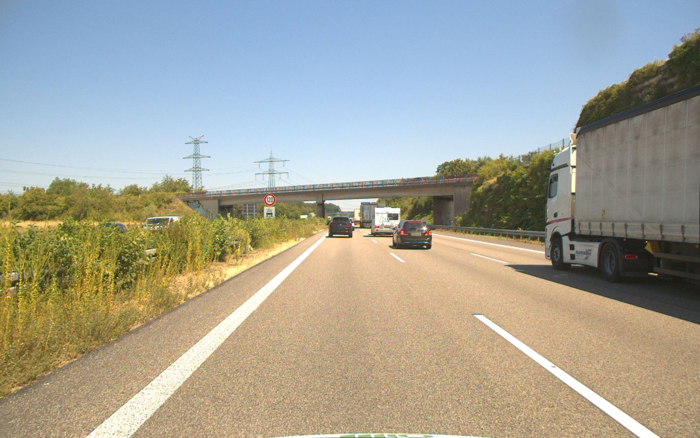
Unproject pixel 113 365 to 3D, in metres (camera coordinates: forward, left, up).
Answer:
(5.99, 2.47, -1.46)

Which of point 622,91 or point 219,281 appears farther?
point 622,91

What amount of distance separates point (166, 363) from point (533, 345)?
4.31m

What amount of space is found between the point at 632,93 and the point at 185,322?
4678 centimetres

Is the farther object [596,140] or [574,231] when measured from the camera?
[574,231]

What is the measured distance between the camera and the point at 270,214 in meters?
37.9

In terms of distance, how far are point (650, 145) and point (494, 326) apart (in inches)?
285

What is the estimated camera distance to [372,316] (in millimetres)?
9249

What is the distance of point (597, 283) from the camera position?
1440 centimetres

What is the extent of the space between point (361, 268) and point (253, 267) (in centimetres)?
337

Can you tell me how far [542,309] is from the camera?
396 inches

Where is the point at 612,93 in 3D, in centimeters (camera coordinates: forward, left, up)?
(5017, -2190, 989)

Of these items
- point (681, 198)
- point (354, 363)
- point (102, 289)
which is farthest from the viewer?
point (681, 198)

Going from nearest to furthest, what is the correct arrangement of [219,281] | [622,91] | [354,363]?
1. [354,363]
2. [219,281]
3. [622,91]

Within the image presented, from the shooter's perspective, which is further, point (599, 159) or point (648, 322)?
point (599, 159)

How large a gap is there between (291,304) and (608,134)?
9803 millimetres

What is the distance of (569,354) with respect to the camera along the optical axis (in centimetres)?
676

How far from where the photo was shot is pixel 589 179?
55.3 feet

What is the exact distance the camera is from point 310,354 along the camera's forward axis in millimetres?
6650

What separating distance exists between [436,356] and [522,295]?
6.02 metres

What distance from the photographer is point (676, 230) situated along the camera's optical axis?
477 inches

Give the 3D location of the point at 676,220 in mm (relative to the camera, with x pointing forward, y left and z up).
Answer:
(12111, -6596, -105)

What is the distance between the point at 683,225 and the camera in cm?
1187
